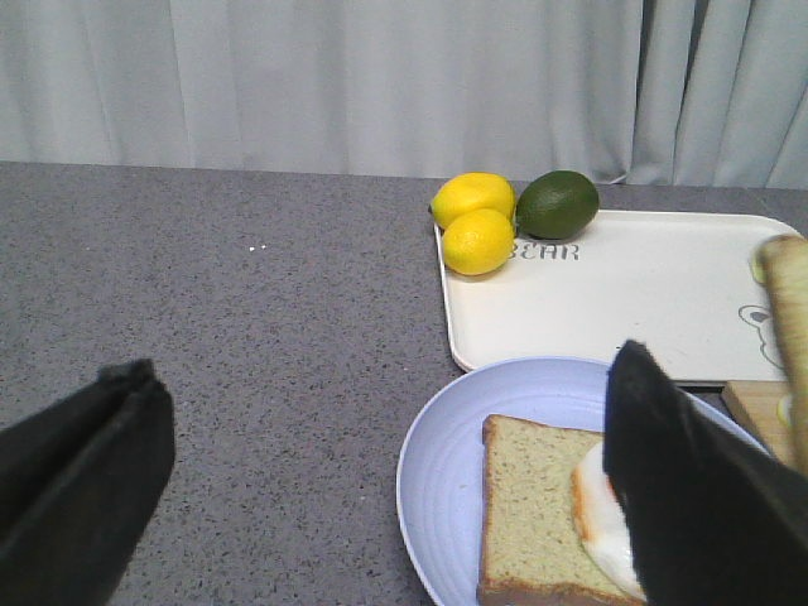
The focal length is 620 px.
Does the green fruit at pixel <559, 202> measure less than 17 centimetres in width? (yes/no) yes
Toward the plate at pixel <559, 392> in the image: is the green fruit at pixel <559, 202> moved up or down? down
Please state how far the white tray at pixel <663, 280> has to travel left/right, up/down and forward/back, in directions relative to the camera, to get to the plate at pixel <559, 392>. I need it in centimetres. 13.6 centimetres to the left; 7.5 centimetres down; 15.7 centimetres back
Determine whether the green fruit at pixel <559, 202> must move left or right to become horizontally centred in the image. left
